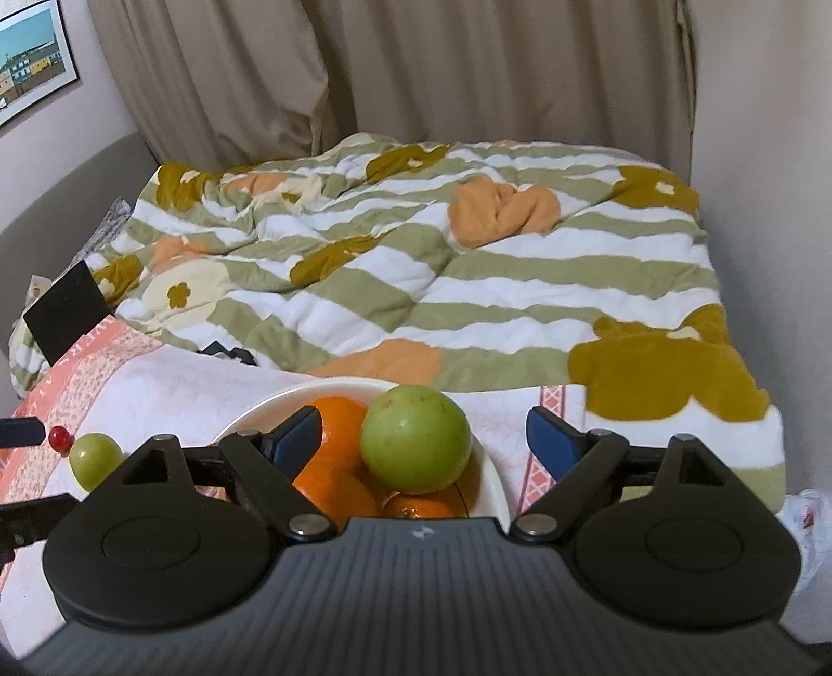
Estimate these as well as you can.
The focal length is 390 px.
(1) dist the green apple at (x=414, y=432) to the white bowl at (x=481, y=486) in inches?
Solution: 2
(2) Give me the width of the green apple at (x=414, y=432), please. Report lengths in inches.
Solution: 2
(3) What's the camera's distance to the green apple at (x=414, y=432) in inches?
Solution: 6
